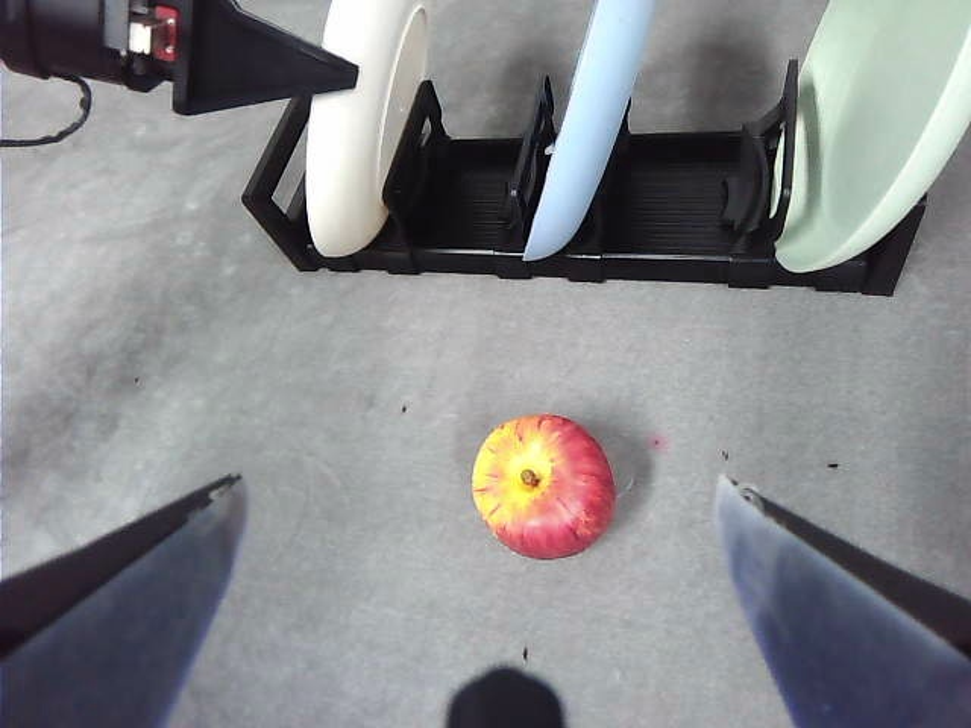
Not the length, the width: how wide is the apple?
Approx. 6.9 cm
what depth is the apple at
Approx. 32.6 cm
